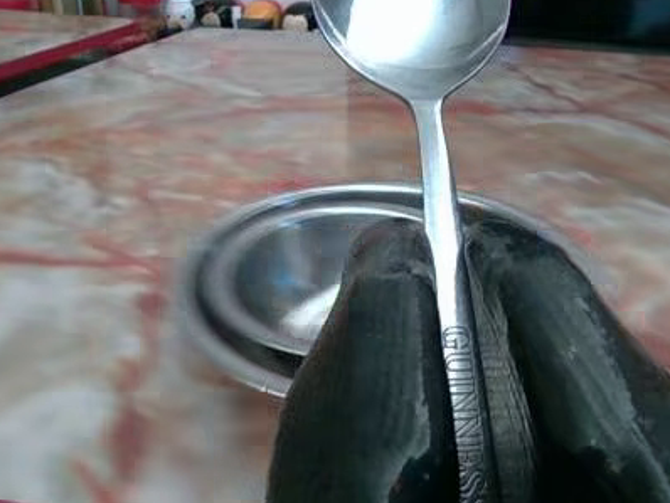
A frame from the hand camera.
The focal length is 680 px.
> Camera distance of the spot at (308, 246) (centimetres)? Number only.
32.3
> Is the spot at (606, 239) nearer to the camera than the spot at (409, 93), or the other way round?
spot at (409, 93)
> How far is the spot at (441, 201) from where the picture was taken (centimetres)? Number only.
10.9
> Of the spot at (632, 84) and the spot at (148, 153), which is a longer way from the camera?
spot at (632, 84)
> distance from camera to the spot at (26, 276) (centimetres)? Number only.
37.1
